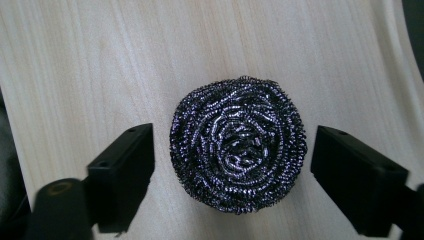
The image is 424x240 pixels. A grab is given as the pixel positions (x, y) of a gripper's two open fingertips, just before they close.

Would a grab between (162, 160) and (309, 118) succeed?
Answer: Yes

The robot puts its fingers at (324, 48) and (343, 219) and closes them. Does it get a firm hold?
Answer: No

